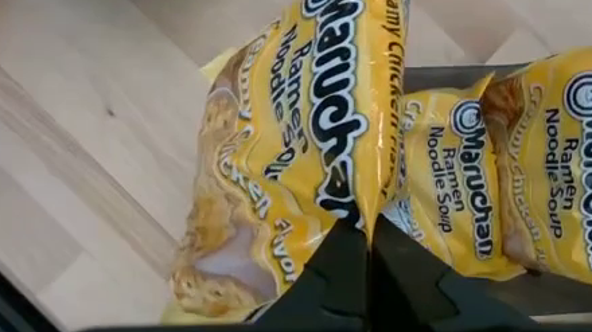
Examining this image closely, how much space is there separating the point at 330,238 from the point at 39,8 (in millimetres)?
320

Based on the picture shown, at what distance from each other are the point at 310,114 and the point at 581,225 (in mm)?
157

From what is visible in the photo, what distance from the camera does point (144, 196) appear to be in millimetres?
308

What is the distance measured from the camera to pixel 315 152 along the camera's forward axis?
0.107 metres

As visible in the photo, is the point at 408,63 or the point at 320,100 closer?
the point at 320,100

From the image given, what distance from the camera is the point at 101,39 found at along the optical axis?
314 millimetres

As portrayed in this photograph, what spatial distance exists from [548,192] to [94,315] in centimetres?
29.1

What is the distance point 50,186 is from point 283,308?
0.977 feet

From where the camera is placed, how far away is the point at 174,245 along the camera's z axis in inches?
12.04

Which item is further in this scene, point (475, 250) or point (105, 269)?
point (105, 269)

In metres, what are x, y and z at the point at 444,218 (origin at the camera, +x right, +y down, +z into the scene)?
(0.084, 0.030, 0.240)

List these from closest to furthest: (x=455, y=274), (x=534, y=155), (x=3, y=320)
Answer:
(x=455, y=274) → (x=534, y=155) → (x=3, y=320)

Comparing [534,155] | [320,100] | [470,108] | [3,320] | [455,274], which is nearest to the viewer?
[455,274]

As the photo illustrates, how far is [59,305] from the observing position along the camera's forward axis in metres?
0.307

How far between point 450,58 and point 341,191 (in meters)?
0.247

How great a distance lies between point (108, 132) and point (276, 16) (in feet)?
0.464

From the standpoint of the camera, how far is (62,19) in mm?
315

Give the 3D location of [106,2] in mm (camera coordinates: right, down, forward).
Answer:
(-132, -115, 315)

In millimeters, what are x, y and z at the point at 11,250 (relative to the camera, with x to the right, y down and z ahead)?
(-190, 57, 309)

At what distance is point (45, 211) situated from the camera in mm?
310

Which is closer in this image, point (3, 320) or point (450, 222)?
point (450, 222)

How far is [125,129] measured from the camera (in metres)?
0.310

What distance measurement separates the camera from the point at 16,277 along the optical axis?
1.012 ft
